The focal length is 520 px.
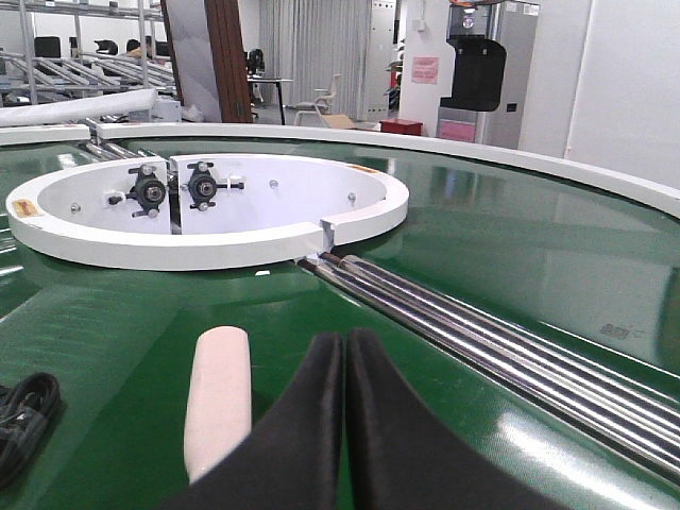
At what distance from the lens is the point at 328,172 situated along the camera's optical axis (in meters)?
1.131

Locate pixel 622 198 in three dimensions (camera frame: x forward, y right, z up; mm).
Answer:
(1118, 590, 81)

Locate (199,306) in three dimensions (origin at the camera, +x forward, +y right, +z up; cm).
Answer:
(55.8, -15.1, -7.4)

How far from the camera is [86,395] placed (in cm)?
41.1

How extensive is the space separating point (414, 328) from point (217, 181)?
0.736m

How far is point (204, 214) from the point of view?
3.794ft

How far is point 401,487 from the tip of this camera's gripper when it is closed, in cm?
5.8

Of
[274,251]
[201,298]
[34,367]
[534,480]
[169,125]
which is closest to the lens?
[534,480]

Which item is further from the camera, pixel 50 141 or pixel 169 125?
pixel 169 125

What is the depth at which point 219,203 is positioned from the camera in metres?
1.162

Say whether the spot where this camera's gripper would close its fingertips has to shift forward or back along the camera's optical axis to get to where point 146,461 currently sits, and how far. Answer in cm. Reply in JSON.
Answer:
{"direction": "forward", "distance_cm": 22.9}

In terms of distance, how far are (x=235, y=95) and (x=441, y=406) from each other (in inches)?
73.49

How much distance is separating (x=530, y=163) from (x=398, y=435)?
55.32 inches

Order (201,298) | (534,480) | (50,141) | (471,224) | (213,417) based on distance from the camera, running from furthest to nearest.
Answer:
(50,141), (471,224), (201,298), (534,480), (213,417)

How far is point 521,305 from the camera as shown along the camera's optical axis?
60.1 centimetres

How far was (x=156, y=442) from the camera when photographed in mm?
367

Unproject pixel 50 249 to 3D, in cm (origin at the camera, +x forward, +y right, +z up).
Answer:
(64.8, -35.6, -1.5)

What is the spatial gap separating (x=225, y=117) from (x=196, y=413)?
190.5 cm

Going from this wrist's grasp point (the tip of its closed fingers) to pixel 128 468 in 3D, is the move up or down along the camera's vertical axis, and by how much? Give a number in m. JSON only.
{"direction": "down", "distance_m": 0.120}

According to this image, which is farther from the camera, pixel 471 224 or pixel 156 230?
pixel 156 230

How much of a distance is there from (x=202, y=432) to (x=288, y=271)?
36.9cm

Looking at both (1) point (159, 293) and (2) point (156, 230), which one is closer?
(1) point (159, 293)

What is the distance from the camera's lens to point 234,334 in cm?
39.5

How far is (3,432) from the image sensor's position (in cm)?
34.3

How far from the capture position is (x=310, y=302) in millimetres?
581

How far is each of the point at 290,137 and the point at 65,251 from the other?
1146 millimetres

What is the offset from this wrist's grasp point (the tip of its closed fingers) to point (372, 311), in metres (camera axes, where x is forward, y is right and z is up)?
(0.445, 0.033, -0.051)
